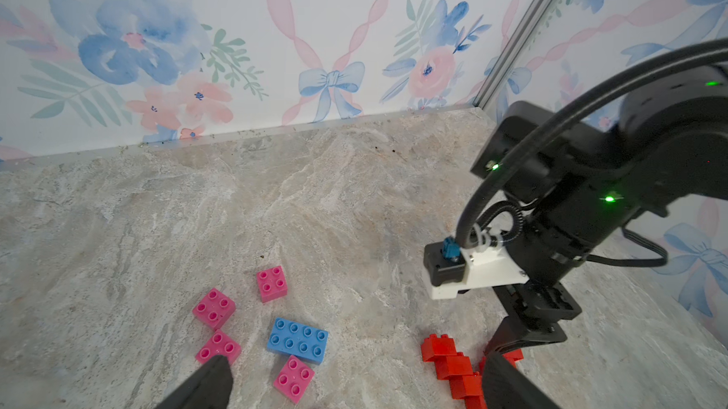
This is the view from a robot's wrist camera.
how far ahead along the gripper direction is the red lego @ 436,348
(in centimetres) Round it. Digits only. 17
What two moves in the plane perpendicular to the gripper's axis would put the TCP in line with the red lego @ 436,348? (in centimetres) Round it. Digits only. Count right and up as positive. (10, -21)
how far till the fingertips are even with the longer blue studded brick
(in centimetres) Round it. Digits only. 15
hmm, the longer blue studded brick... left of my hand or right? left
